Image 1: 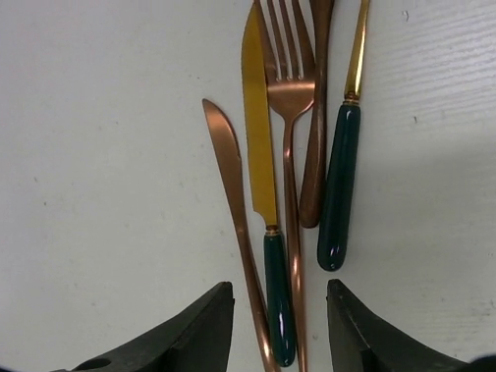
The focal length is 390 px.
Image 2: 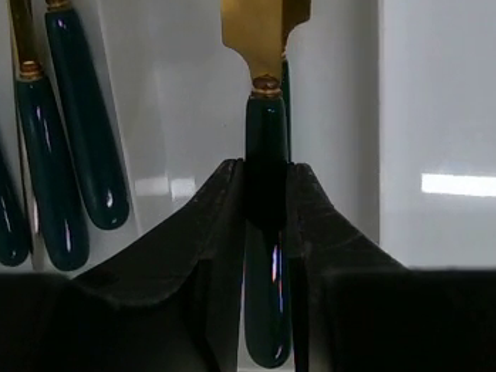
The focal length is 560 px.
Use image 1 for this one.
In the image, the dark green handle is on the right.
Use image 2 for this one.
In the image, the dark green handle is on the left.
